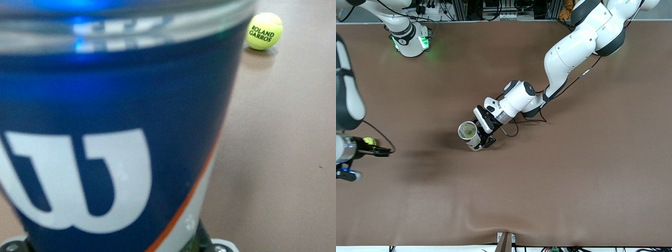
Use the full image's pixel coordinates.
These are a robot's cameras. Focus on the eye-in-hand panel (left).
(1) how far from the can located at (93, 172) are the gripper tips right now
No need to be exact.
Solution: It measures 9 centimeters.
